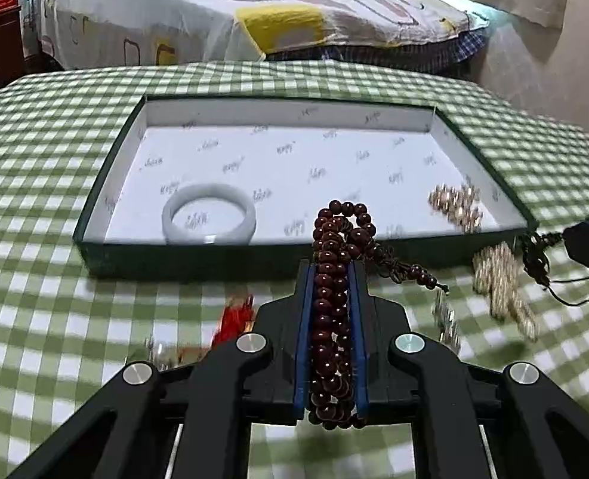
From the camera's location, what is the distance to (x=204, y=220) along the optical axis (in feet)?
0.873

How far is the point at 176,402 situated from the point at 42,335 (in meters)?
0.172

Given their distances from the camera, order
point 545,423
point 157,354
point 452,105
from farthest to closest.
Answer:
point 452,105, point 157,354, point 545,423

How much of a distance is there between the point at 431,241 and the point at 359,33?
0.728 meters

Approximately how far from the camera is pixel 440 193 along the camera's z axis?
0.299 metres

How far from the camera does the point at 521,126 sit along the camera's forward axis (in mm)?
473

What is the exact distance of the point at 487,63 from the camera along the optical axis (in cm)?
146.1

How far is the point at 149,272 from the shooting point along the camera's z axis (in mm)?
216

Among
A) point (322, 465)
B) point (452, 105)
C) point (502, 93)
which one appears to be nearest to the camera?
point (322, 465)

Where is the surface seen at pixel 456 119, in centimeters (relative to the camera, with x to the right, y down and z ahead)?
(22.1, -16.1, 44.9)

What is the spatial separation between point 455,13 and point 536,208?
53.43 inches

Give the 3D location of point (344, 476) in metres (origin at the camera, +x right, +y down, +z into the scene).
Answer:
(0.020, 0.115, 0.150)

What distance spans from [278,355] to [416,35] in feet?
3.817

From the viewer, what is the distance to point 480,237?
0.234 m

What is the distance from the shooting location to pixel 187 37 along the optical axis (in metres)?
0.620

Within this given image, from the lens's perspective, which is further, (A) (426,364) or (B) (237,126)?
(B) (237,126)

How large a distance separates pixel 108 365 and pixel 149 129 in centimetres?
25.6

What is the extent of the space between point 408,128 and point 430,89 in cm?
25.4

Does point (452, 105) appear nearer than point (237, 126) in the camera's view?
No

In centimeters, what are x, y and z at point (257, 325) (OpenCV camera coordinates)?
(-1.0, 2.3, 9.5)

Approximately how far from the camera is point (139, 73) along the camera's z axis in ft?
1.515

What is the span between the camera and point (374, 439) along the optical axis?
0.164 m

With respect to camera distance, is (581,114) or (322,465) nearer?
(322,465)
